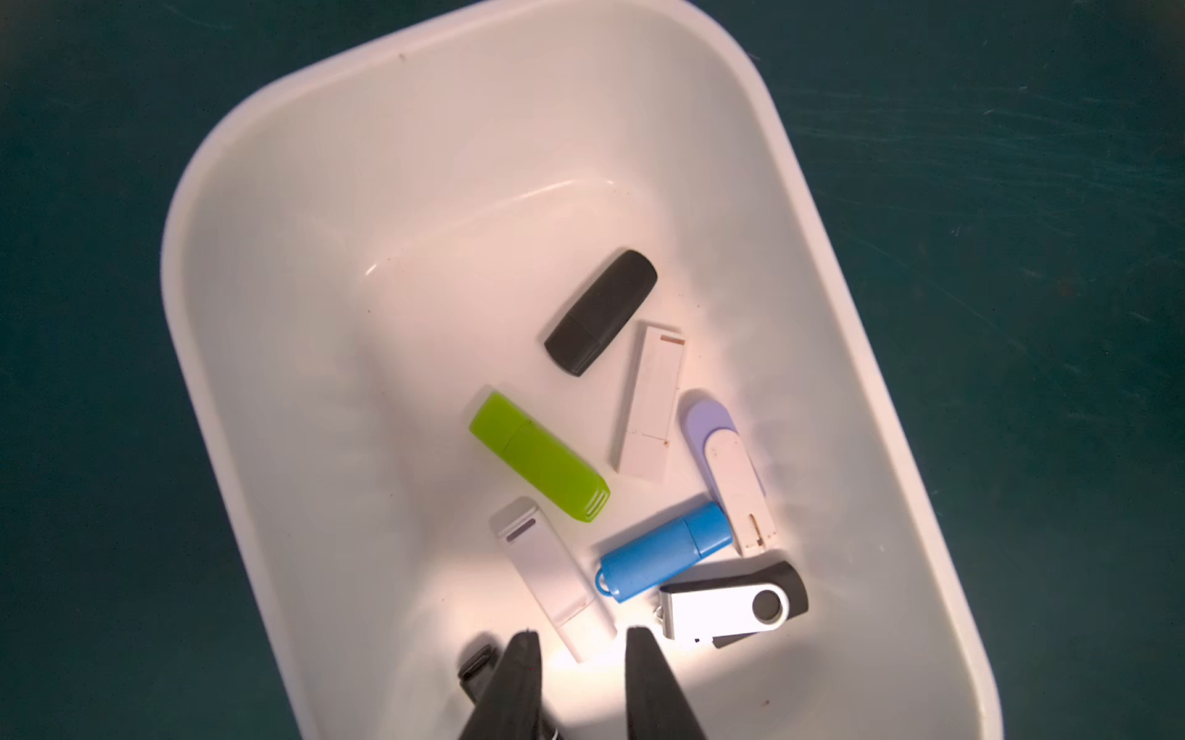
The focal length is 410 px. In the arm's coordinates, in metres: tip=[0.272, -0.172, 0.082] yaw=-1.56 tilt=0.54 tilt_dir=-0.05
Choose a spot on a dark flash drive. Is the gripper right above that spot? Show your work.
Dark flash drive: at (476, 666)
Spot straight below the gripper: (581, 537)
Gap right in the picture ≈ -0.039 m
Gap up in the picture ≈ -0.045 m
Picture right, in the arm's axes = (cos(yaw), sin(yaw)) = (cos(-1.56), sin(-1.56)) = (0.011, -1.000)
Picture up, in the arm's axes = (-sin(yaw), cos(yaw)) = (1.000, 0.011)
Move = gap right × picture right + gap up × picture up = -0.039 × (0.011, -1.000) + (-0.045) × (1.000, 0.011) = (-0.045, 0.039) m
Target = tip + move = (0.272, -0.172) + (-0.045, 0.039) = (0.227, -0.133) m
Distance to move = √((-0.045)² + 0.039²) = 0.060 m
Lined up (within 0.02 m)? 0.060 ≥ 0.02, so no
